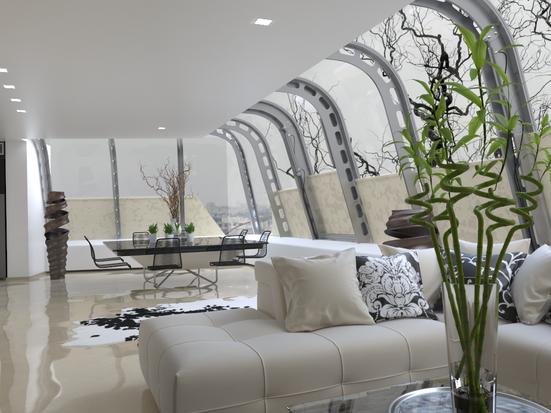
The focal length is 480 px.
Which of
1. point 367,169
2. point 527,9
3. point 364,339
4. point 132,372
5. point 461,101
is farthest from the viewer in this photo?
point 367,169

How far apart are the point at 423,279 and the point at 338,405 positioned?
1771 mm

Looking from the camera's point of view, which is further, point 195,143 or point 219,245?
point 195,143

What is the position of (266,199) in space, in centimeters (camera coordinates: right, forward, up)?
(-21, 1125, 16)

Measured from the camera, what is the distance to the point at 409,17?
4955mm

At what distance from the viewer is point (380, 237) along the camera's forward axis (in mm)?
7336

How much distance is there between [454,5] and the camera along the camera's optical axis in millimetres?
4300

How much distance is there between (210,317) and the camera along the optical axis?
3.45 m

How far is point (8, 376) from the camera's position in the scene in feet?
12.2

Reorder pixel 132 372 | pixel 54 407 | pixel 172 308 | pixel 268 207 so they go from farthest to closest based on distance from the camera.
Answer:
pixel 268 207 > pixel 172 308 > pixel 132 372 > pixel 54 407

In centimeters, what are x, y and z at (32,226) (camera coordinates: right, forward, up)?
(-524, 1028, -43)

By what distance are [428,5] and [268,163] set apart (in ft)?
21.2

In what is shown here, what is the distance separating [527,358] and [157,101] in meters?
5.80

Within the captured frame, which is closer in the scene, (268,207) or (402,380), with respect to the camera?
(402,380)

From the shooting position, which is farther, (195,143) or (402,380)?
(195,143)

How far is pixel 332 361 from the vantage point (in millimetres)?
2609

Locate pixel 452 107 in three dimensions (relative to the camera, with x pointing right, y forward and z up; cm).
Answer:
(199, 537, 112)

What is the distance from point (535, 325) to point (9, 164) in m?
10.2

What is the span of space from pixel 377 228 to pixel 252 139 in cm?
391

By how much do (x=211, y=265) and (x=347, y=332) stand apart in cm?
518

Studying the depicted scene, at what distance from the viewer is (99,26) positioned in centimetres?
418

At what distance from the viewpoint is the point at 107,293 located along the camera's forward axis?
25.6 ft

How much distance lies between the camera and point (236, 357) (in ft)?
8.11
